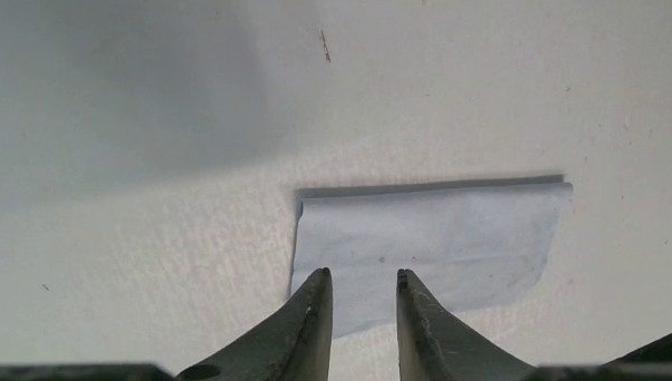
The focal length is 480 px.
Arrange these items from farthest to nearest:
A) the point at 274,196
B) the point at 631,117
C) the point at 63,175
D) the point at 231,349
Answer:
the point at 631,117
the point at 274,196
the point at 63,175
the point at 231,349

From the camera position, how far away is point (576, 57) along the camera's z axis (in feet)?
0.679

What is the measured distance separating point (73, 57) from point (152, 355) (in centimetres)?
11.5

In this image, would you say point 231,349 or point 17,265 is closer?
point 231,349

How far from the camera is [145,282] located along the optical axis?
181 mm

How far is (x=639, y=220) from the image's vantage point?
0.264 m

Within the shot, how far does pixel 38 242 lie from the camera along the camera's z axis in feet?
0.537

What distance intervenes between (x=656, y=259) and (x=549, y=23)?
0.182 m

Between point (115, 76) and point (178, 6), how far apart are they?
0.029 meters

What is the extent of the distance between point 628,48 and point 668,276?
17.0cm

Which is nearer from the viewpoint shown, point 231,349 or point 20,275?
point 231,349

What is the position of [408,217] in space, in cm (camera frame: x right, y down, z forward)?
(3.2, 1.2, 20.8)

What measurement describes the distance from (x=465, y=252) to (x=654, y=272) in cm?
15.7

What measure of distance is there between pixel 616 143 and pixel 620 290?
0.105 m

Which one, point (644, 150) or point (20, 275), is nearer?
point (20, 275)

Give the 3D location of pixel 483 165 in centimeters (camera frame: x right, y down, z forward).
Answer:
(6.7, -1.1, 21.2)

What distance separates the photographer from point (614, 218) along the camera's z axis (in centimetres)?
25.6

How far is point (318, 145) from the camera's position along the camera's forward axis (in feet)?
0.601

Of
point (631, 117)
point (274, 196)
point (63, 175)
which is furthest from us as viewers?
point (631, 117)

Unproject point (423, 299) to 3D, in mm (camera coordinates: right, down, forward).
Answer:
(21, 26, 112)

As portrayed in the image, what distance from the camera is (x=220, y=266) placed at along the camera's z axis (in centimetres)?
18.9

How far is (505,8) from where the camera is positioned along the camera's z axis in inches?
7.37

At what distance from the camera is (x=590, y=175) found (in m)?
0.237
